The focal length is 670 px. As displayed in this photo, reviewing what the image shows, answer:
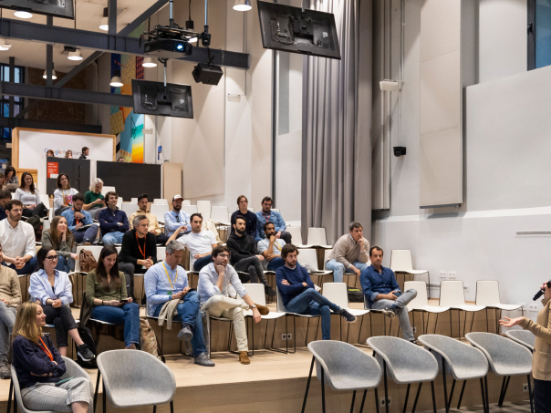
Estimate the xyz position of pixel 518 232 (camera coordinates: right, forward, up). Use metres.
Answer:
(2.81, 7.92, -0.31)

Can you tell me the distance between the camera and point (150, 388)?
4570 millimetres

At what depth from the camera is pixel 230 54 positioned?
12807mm

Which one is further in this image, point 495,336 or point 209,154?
point 209,154

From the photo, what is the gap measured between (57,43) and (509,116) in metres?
6.72

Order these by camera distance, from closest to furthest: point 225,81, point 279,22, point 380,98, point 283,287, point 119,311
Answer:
point 119,311 < point 283,287 < point 279,22 < point 380,98 < point 225,81

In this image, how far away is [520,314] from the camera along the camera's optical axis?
769 cm

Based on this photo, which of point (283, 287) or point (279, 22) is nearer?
point (283, 287)

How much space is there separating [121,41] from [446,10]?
5.13 meters

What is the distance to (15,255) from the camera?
6.76 metres

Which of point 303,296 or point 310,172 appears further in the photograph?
point 310,172

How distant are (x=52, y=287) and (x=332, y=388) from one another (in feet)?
8.17

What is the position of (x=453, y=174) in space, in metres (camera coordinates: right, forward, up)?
(2.24, 8.59, 0.40)

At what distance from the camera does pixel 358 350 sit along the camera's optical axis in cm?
527

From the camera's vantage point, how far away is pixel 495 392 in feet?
20.6

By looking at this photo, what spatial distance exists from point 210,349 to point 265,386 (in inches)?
52.2

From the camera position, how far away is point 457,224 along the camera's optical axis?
8.63 m

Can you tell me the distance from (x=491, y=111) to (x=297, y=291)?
139 inches

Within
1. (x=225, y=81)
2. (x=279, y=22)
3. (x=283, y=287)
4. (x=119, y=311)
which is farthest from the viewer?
(x=225, y=81)

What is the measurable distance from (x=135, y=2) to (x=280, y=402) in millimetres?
12494

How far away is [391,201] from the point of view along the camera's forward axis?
971 centimetres

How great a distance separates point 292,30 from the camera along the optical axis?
8.10 meters

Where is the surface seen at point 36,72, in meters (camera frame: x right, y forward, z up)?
(-7.93, 21.92, 4.46)
